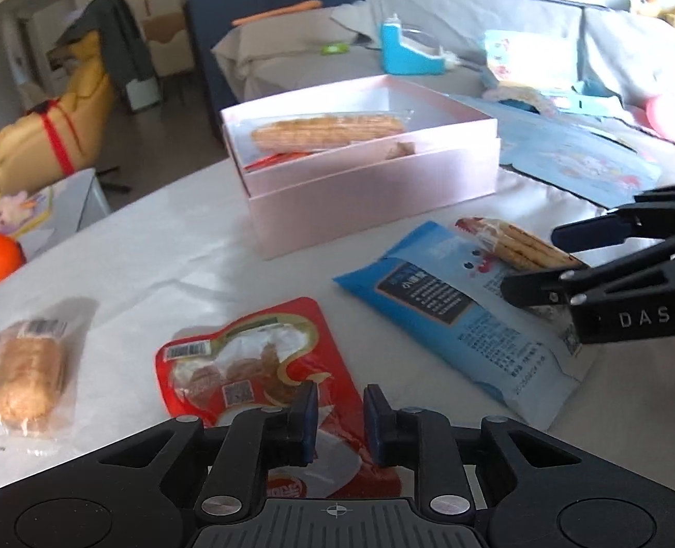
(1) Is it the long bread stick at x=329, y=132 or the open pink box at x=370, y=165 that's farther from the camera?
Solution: the long bread stick
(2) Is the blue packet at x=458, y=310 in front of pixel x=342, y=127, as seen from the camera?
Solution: yes
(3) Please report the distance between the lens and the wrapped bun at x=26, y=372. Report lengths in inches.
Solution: 6.6 inches
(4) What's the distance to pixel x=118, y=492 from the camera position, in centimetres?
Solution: 5.4 centimetres
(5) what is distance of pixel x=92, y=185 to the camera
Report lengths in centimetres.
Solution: 84.4 centimetres
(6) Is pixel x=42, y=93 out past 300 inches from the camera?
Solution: no
